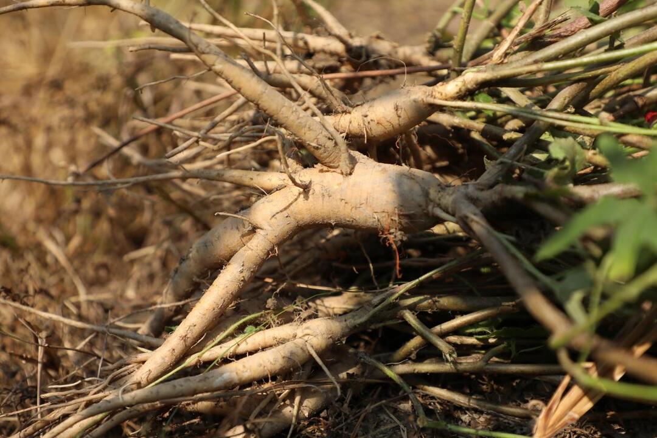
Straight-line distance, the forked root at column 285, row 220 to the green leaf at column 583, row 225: 235mm.
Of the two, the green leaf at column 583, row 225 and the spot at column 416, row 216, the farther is the spot at column 416, row 216.
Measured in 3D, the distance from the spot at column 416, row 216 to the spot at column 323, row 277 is 166mm.
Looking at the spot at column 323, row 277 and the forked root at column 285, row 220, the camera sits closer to the forked root at column 285, row 220.
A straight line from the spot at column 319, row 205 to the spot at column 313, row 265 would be 137mm long.
